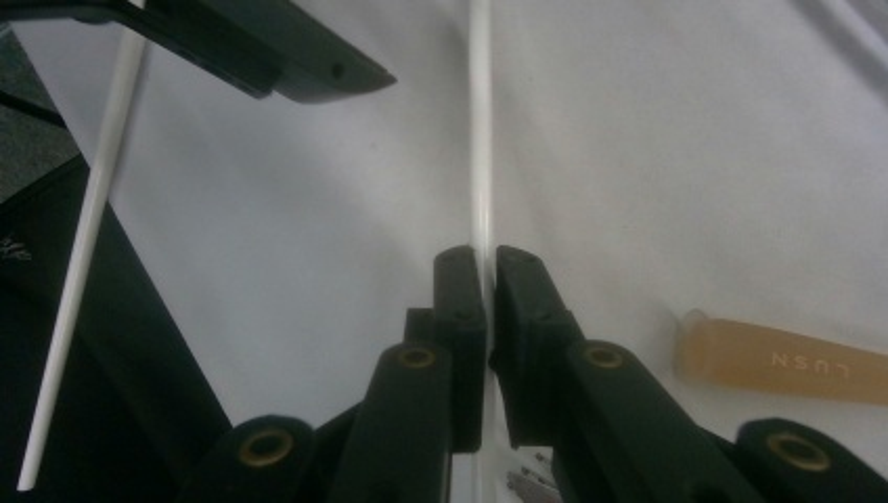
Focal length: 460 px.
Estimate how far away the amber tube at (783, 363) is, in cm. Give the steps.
True size ≈ 1.6 cm
Edges: (777, 392), (790, 333)
Size in pixels = √((790 − 777)² + (392 − 333)²) = 60 px
Depth = focal length × true size ÷ size in pixels = 460 × 1.6 ÷ 60 = 12.3 cm
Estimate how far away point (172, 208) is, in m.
0.158
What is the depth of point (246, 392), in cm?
14.6
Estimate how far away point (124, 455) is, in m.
0.184
